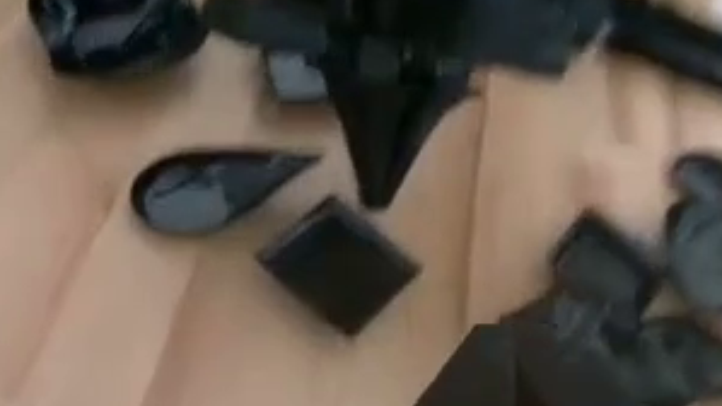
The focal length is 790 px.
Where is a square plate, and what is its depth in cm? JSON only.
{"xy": [332, 257], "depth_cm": 40.0}
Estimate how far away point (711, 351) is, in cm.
43.8
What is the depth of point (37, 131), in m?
0.39
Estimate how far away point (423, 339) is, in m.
0.40
